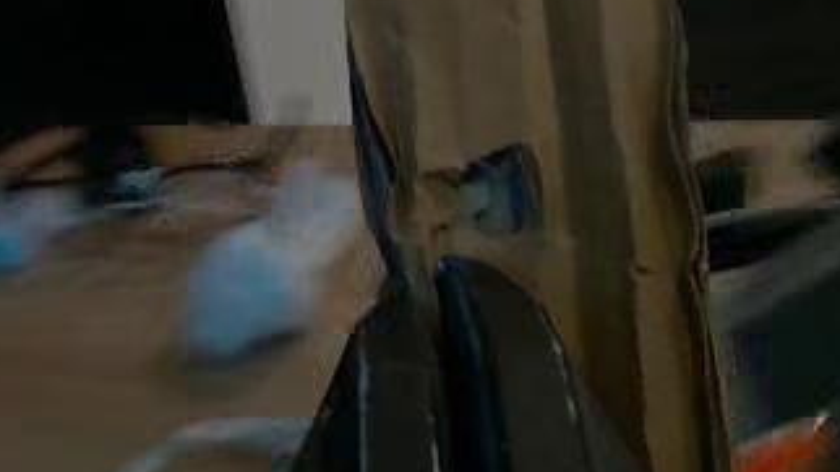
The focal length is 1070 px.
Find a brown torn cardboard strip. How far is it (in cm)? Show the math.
Pixel: (515, 11)
Edge pixels: (395, 187), (686, 140)
Size in pixels = √((686 - 395)² + (187 - 140)²) = 295 px
Physical size ≈ 3.5 cm
Depth = focal length × physical size / size in pixels = 1070 × 3.5 / 295 = 12.7 cm
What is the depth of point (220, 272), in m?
0.407
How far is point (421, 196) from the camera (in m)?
0.126
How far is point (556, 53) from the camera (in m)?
0.129
